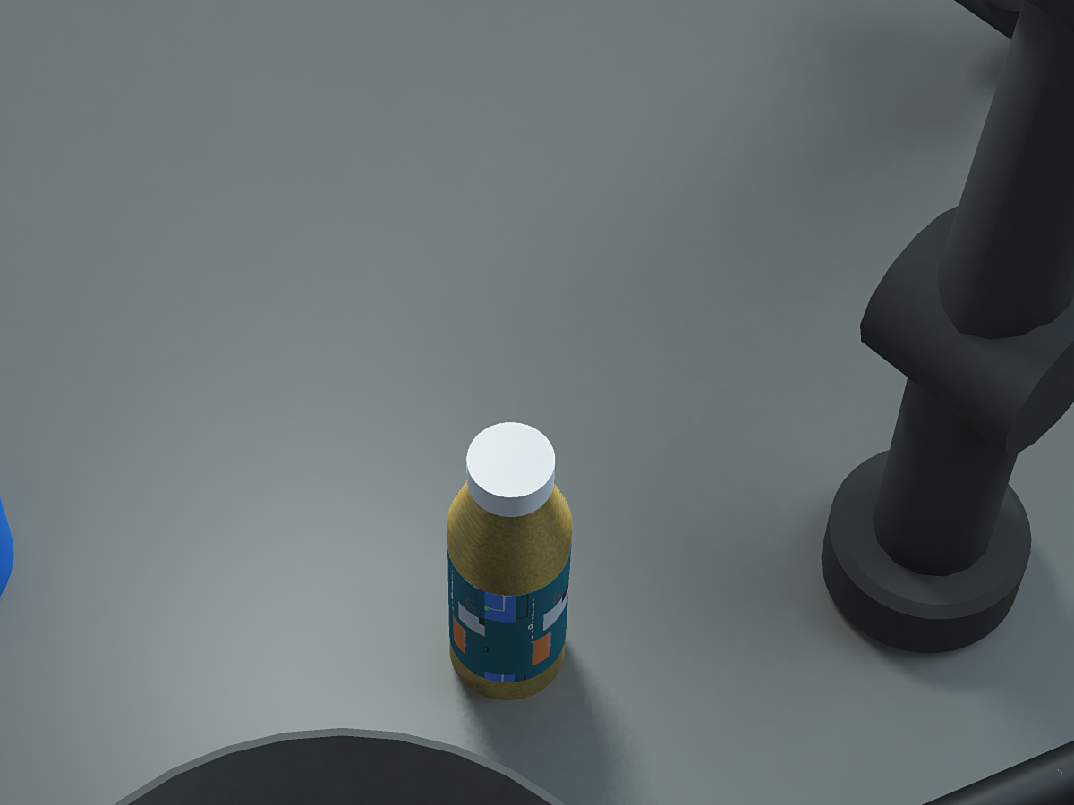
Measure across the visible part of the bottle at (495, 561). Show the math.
True size ≈ 4.3 cm
Edge pixels: (447, 561), (569, 561)
Size in the image = 569 - 447 = 122 px
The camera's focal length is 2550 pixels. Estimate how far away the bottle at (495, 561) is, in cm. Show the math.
Depth = focal length · true size / size in the image = 2550 · 4.3 / 122 = 89.9 cm
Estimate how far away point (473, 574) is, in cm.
89.6
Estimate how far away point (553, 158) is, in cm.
111.4
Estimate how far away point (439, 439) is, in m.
1.03
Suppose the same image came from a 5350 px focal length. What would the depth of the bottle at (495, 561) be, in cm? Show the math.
Depth = focal length · true size / size in the image = 5350 · 4.3 / 122 = 188.6 cm
